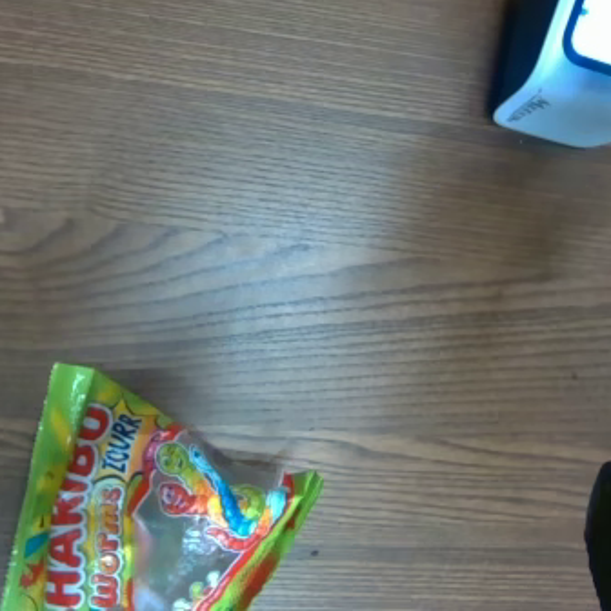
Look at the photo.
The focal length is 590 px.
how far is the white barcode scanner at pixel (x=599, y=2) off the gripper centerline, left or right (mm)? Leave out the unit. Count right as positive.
+193
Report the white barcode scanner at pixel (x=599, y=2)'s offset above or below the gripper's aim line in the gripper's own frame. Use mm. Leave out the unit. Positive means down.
-71
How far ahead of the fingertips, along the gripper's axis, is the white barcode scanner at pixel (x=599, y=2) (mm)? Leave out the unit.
310
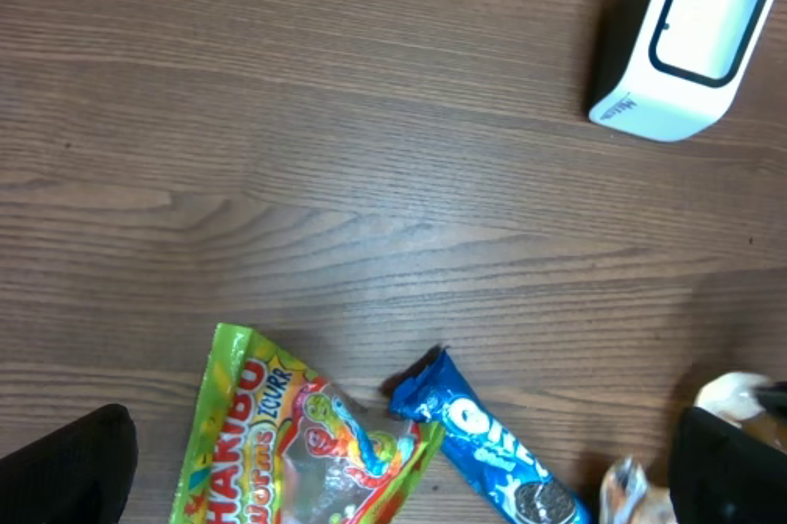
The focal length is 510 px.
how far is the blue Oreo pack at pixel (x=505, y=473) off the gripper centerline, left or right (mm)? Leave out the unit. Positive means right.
+77
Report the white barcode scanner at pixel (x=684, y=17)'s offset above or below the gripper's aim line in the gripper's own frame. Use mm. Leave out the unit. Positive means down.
-68
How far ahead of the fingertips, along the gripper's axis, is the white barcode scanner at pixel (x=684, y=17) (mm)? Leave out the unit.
311
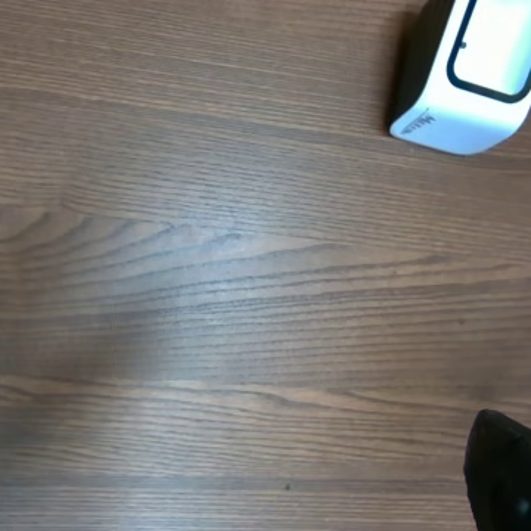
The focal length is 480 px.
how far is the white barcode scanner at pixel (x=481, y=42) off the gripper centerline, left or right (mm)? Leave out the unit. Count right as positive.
+198
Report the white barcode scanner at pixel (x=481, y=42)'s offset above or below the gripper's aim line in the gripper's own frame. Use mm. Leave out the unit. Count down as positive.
-68
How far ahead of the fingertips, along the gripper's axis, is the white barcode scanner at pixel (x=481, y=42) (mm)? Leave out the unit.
310
